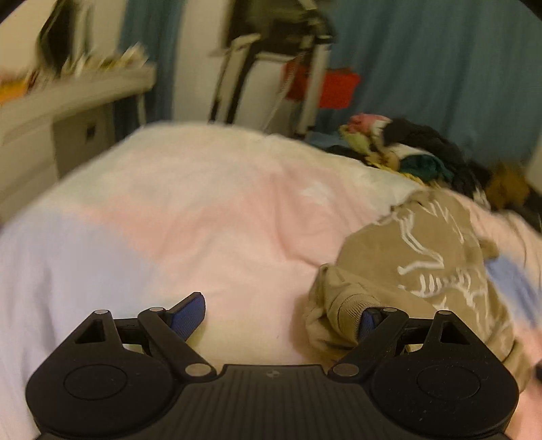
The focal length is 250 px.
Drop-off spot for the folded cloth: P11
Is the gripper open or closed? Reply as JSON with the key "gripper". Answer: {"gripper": "open"}
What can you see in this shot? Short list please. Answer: black gripper, crumpled patterned beige cloth, pale pink and blue fabric, blurry background items
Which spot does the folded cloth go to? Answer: P11
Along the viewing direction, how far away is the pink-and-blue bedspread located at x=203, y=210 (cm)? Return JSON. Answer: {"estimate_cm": 29}
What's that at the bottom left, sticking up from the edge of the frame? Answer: a black gripper finger
